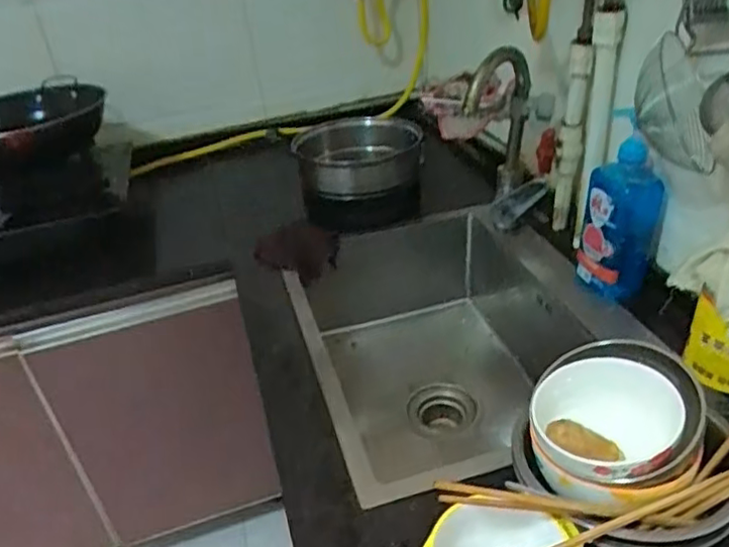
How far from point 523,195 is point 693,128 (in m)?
0.29

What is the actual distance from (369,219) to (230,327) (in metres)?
0.36

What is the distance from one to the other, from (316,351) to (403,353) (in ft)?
1.16

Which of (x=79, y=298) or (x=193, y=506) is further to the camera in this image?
(x=193, y=506)

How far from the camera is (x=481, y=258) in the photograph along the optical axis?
3.857ft

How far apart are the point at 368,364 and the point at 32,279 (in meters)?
0.65

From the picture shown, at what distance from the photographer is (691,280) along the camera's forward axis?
66.6cm

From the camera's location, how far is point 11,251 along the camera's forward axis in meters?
1.19

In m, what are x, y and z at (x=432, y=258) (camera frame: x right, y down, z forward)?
(0.137, -0.029, 1.290)

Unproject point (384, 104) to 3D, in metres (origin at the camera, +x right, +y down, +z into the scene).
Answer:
(0.048, -0.413, 1.562)

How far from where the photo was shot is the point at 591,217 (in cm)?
88.2

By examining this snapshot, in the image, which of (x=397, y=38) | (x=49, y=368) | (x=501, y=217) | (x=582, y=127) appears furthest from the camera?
(x=397, y=38)

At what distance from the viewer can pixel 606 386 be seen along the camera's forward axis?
0.62 metres

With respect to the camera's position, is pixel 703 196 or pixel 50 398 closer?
pixel 703 196

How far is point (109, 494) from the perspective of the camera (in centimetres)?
143.3

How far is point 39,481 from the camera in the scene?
1.38 m

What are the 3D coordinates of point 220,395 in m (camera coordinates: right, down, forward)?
(-0.316, 0.267, 1.407)

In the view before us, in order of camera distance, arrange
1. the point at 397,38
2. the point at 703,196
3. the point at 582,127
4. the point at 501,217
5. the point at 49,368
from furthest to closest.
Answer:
the point at 397,38, the point at 49,368, the point at 501,217, the point at 582,127, the point at 703,196

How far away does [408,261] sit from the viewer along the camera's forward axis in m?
1.28

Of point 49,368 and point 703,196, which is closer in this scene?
point 703,196

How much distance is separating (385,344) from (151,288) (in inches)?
17.06

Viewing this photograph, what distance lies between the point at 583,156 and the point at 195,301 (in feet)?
2.37

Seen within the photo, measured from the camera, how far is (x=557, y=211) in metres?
1.07
